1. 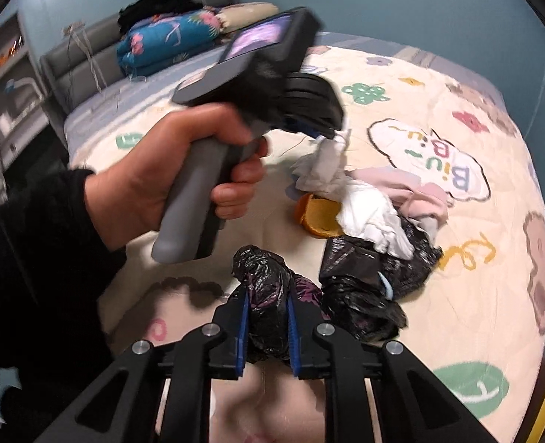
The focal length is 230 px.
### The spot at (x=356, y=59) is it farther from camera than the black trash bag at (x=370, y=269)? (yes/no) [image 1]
Yes

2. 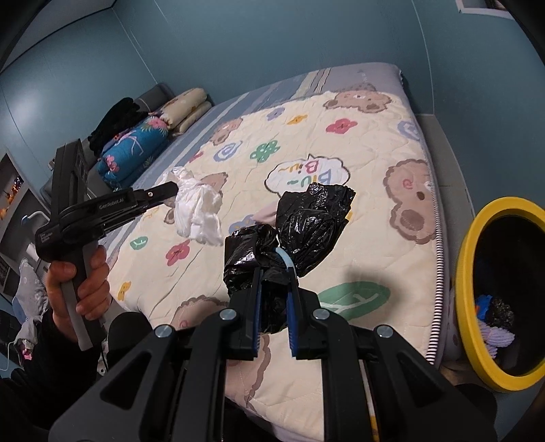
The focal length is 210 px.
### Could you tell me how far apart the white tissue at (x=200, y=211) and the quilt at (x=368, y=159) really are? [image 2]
A straight line from the white tissue at (x=200, y=211) to the quilt at (x=368, y=159) would be 33.2 centimeters long.

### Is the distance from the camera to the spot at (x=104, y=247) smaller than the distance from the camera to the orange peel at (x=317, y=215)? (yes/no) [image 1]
Yes

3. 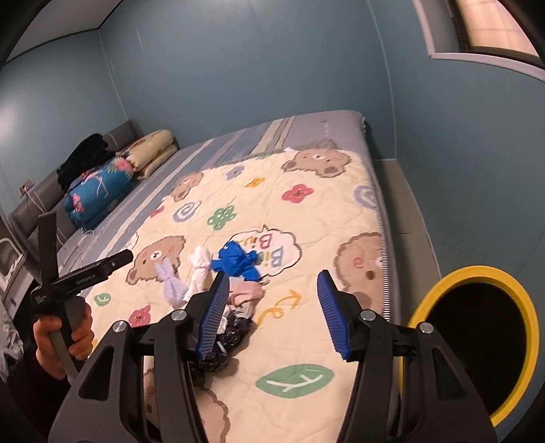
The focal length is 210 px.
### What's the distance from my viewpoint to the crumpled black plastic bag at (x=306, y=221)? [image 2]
Seen from the camera, the crumpled black plastic bag at (x=306, y=221) lies at a depth of 14.7 centimeters.

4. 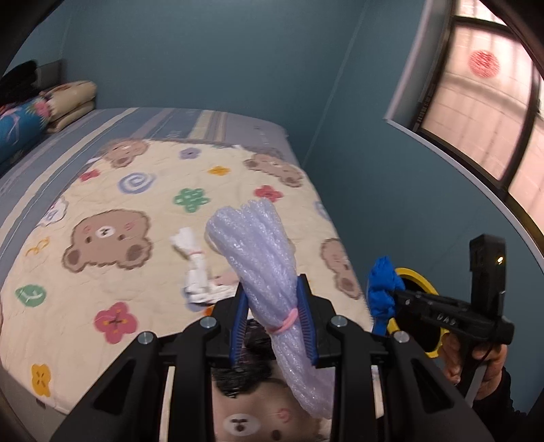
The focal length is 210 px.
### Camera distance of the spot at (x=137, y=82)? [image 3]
The spot at (x=137, y=82) has a depth from the camera of 154.4 centimeters.

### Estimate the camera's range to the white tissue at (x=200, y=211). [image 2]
The camera sees the white tissue at (x=200, y=211) at a depth of 19.9 centimeters.

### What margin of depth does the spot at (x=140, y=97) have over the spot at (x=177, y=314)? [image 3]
The extra depth of the spot at (x=140, y=97) over the spot at (x=177, y=314) is 159.7 centimeters.

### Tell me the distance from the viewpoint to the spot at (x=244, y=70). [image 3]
The depth of the spot at (x=244, y=70) is 136.4 centimeters.

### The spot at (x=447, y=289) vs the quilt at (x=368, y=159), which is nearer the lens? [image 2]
Of the spot at (x=447, y=289) and the quilt at (x=368, y=159), the one in front from the camera's view is the spot at (x=447, y=289).

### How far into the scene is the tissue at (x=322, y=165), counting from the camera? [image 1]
The distance between the lens and the tissue at (x=322, y=165) is 21.5 centimeters.

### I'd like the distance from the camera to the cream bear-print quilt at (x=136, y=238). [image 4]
The camera is separated from the cream bear-print quilt at (x=136, y=238) by 38.8 centimeters.

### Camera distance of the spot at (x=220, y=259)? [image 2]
The distance between the lens and the spot at (x=220, y=259) is 38.0 centimeters.

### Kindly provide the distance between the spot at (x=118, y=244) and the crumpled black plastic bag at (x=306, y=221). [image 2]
A straight line from the spot at (x=118, y=244) to the crumpled black plastic bag at (x=306, y=221) would be 92.3 centimeters long.

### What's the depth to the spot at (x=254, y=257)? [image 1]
Along the camera's viewing axis, the spot at (x=254, y=257) is 12.4 centimeters out.

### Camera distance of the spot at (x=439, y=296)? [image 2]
The spot at (x=439, y=296) lies at roughly 17.6 centimeters from the camera.

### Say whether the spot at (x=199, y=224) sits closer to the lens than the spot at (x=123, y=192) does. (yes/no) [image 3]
Yes

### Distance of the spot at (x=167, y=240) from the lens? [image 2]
Relative to the camera, the spot at (x=167, y=240) sits at a depth of 51.0 centimeters.

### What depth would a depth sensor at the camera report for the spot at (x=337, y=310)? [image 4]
The camera depth at the spot at (x=337, y=310) is 38.1 centimeters.

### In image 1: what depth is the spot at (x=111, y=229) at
From the look of it, the spot at (x=111, y=229) is 13.1 centimeters from the camera.

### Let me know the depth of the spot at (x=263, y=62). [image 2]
The estimated depth of the spot at (x=263, y=62) from the camera is 142.1 centimeters.

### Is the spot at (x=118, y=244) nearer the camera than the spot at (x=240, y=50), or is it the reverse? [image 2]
Of the spot at (x=118, y=244) and the spot at (x=240, y=50), the camera is closer to the spot at (x=118, y=244).

